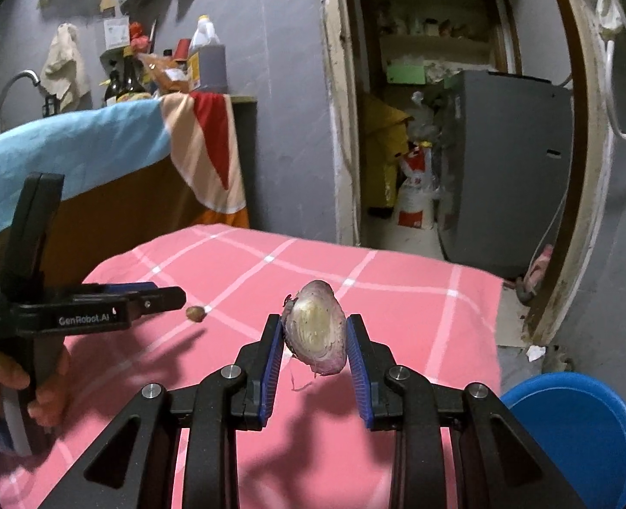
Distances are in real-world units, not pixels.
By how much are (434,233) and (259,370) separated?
154.1 cm

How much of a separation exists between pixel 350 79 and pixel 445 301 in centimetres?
58.2

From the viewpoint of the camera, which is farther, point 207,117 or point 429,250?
point 429,250

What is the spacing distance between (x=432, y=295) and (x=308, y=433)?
157mm

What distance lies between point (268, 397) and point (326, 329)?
4.1 centimetres

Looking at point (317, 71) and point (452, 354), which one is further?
point (317, 71)

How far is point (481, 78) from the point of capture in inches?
24.38

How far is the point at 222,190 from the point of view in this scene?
559 millimetres

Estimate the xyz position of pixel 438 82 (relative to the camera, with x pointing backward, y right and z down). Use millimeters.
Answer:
(-1193, 736, -1003)

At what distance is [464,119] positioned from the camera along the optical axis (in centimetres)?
73.6

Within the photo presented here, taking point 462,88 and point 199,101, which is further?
point 462,88

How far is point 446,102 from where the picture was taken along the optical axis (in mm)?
982

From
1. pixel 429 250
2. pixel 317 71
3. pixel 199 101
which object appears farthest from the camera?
pixel 429 250

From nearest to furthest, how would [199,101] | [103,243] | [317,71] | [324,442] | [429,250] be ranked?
[324,442], [103,243], [199,101], [317,71], [429,250]

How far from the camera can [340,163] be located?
2.112 feet

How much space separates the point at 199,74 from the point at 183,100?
124mm

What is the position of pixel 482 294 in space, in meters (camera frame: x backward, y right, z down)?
(-0.225, 0.170, 0.041)

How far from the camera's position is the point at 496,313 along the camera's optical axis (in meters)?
0.213

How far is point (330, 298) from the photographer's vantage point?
12.3 centimetres

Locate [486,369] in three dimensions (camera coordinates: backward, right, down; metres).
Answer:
(-0.149, 0.125, 0.083)

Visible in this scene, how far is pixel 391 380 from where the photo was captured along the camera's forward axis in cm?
7.3

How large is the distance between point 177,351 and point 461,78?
1.067 metres

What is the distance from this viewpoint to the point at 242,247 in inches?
13.49
